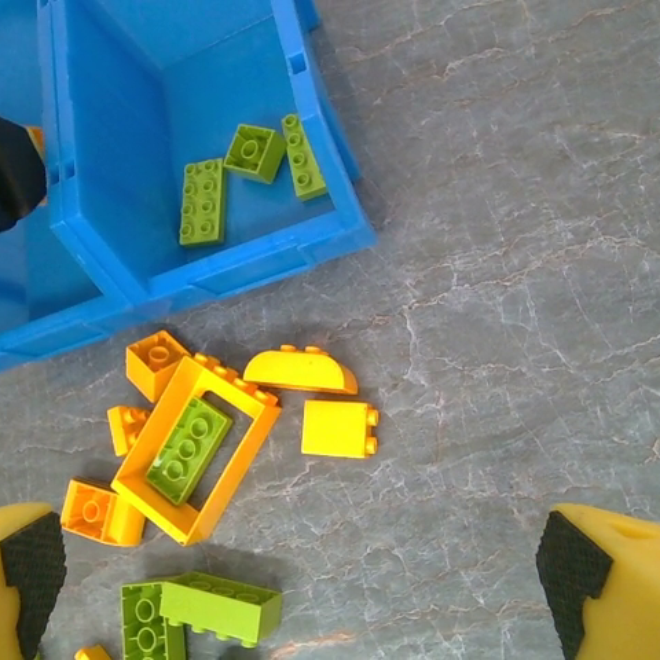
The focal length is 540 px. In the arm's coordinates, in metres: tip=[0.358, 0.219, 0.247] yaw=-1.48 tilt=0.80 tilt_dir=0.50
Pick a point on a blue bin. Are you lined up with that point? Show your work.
Blue bin: pixel (138, 88)
Where the gripper would land if it went straight down: (454, 488)
Gap right in the image ≈ -0.198 m
Gap up in the image ≈ 0.280 m
Image right, in the arm's axes = (cos(yaw), sin(yaw)) = (cos(-1.48), sin(-1.48)) = (0.091, -0.996)
Image up, in the arm's axes = (-sin(yaw), cos(yaw)) = (0.996, 0.091)
Move = gap right × image right + gap up × image up = -0.198 × (0.091, -0.996) + 0.280 × (0.996, 0.091) = (0.261, 0.223) m
New position = tip + move = (0.358, 0.219) + (0.261, 0.223) = (0.619, 0.442) m
Length of the move = √(0.261² + 0.223²) = 0.343 m
Lined up (within 0.02 m)? 0.343 ≥ 0.02, so no
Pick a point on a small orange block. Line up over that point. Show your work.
Small orange block: pixel (95, 514)
Where the gripper would land if it went straight down: (454, 488)
Gap right in the image ≈ -0.233 m
Gap up in the image ≈ -0.020 m
Image right, in the arm's axes = (cos(yaw), sin(yaw)) = (cos(-1.48), sin(-1.48)) = (0.091, -0.996)
Image up, in the arm's axes = (-sin(yaw), cos(yaw)) = (0.996, 0.091)
Move = gap right × image right + gap up × image up = -0.233 × (0.091, -0.996) + (-0.020) × (0.996, 0.091) = (-0.041, 0.230) m
New position = tip + move = (0.358, 0.219) + (-0.041, 0.230) = (0.317, 0.449) m
Length of the move = √((-0.041)² + 0.230²) = 0.234 m
Already lined up (within 0.02 m)? 0.234 ≥ 0.02, so no
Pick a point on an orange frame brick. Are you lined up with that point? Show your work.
Orange frame brick: pixel (200, 374)
Where the gripper would land if it went straight down: (454, 488)
Gap right in the image ≈ -0.152 m
Gap up in the image ≈ 0.070 m
Image right, in the arm's axes = (cos(yaw), sin(yaw)) = (cos(-1.48), sin(-1.48)) = (0.091, -0.996)
Image up, in the arm's axes = (-sin(yaw), cos(yaw)) = (0.996, 0.091)
Move = gap right × image right + gap up × image up = -0.152 × (0.091, -0.996) + 0.070 × (0.996, 0.091) = (0.056, 0.158) m
New position = tip + move = (0.358, 0.219) + (0.056, 0.158) = (0.414, 0.377) m
Length of the move = √(0.056² + 0.158²) = 0.168 m
Lined up (within 0.02 m)? 0.168 ≥ 0.02, so no
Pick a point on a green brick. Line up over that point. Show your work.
Green brick: pixel (184, 457)
Where the gripper would land if it went straight down: (454, 488)
Gap right in the image ≈ -0.167 m
Gap up in the image ≈ 0.018 m
Image right, in the arm's axes = (cos(yaw), sin(yaw)) = (cos(-1.48), sin(-1.48)) = (0.091, -0.996)
Image up, in the arm's axes = (-sin(yaw), cos(yaw)) = (0.996, 0.091)
Move = gap right × image right + gap up × image up = -0.167 × (0.091, -0.996) + 0.018 × (0.996, 0.091) = (0.003, 0.168) m
New position = tip + move = (0.358, 0.219) + (0.003, 0.168) = (0.361, 0.387) m
Length of the move = √(0.003² + 0.168²) = 0.168 m
Already lined up (within 0.02 m)? 0.168 ≥ 0.02, so no
